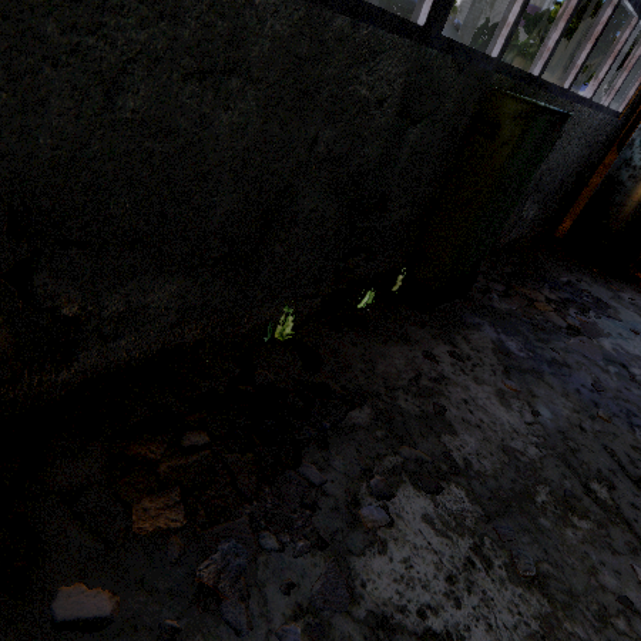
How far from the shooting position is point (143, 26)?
6.64 feet

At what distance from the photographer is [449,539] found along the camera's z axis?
10.4ft

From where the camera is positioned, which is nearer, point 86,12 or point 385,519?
point 86,12

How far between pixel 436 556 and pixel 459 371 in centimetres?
238

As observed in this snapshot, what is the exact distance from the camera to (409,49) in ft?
11.5

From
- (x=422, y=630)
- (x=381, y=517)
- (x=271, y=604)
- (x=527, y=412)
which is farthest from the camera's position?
(x=527, y=412)

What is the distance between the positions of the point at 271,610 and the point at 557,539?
2.34 meters

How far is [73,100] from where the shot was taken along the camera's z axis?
6.45 ft

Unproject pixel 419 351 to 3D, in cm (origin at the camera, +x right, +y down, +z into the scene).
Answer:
(107, 36, 513)

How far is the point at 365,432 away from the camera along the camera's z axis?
3.77 meters

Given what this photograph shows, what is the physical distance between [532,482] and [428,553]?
1.43 m

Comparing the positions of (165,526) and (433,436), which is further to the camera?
(433,436)

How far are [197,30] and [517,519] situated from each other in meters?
3.83

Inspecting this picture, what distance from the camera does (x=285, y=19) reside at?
2563 millimetres

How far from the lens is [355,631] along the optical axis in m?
2.44

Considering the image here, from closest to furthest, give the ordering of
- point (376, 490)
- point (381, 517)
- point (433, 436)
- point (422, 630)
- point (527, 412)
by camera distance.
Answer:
1. point (422, 630)
2. point (381, 517)
3. point (376, 490)
4. point (433, 436)
5. point (527, 412)

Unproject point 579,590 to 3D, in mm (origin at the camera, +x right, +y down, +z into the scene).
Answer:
(1761, 1864, 3194)

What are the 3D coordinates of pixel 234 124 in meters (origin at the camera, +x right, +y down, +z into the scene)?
(-0.51, -1.14, 2.69)

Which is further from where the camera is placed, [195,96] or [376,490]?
[376,490]

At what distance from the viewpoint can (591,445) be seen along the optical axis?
4.72m

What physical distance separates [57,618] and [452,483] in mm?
2796

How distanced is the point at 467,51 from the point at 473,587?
4.25 meters

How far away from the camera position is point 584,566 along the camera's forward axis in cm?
339
